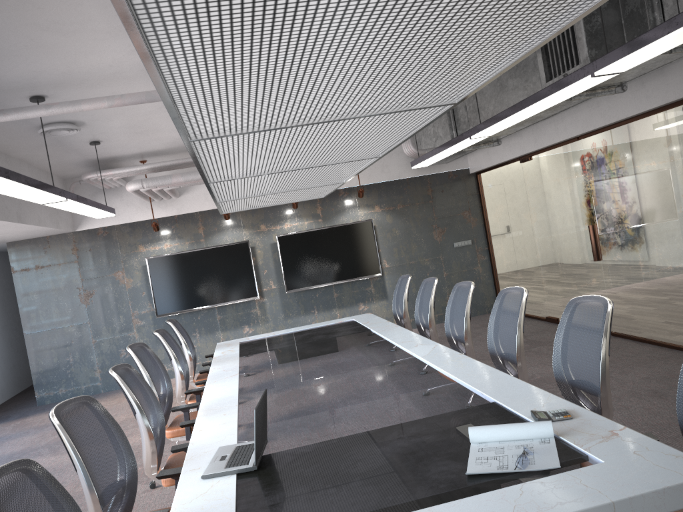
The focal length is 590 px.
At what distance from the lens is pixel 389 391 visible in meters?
3.66

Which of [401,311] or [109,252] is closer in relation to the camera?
[401,311]

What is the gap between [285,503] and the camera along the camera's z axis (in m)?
2.31

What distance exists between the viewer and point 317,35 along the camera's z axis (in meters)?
1.69

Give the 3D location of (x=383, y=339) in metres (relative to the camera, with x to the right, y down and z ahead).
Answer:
(0.39, 0.77, 5.42)

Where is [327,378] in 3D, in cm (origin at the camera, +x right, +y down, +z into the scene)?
(-10, 89, 428)

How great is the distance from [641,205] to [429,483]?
5086 millimetres

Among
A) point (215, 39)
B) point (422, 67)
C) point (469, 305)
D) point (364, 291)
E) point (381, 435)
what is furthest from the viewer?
point (364, 291)

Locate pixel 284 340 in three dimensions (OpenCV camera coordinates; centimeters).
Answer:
(-62, 91, 640)

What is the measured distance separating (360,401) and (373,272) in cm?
627

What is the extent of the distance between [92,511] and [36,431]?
18.2ft

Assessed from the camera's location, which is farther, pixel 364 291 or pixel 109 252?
pixel 364 291

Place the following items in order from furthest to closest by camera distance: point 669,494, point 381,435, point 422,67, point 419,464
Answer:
point 381,435
point 419,464
point 422,67
point 669,494

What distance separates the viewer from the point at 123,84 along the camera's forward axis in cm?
507

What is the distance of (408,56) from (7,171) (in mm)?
2950

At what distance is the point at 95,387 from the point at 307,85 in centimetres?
833

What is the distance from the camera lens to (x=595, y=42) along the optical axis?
14.6 ft

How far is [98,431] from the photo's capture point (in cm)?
296

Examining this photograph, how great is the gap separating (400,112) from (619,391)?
354cm

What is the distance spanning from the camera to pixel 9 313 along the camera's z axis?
1078 cm

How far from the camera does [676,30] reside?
2978mm

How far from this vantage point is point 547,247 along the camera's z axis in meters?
8.30
